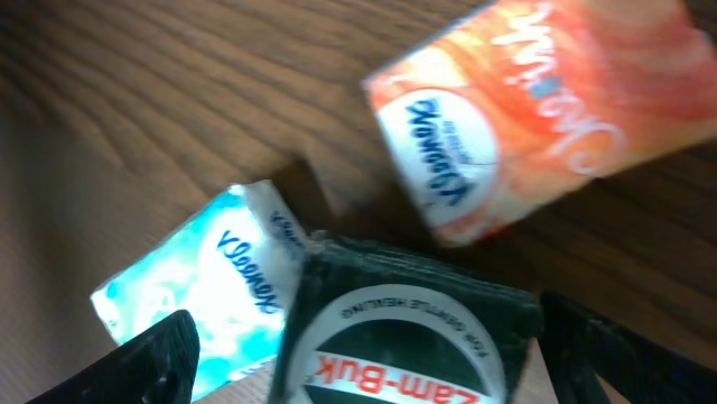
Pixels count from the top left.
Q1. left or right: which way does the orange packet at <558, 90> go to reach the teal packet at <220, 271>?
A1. Left.

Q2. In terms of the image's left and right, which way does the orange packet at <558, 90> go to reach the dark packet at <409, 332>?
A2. Left.

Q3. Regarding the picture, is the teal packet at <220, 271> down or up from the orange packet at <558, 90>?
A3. Down.

